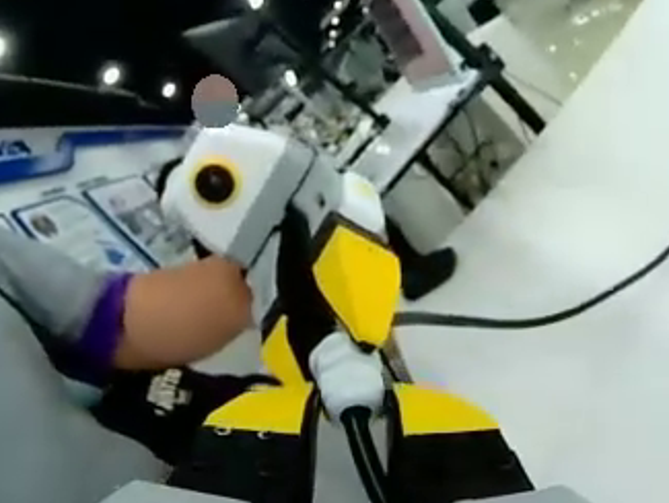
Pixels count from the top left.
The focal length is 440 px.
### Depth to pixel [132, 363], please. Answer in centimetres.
The depth is 40.0 centimetres.

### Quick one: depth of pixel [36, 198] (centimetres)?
About 189.4 centimetres.

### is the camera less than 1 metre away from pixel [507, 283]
yes

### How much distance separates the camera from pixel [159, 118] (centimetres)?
The depth is 385.4 centimetres.

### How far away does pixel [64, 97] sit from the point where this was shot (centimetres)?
About 252.4 centimetres from the camera.

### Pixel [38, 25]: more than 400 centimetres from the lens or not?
no

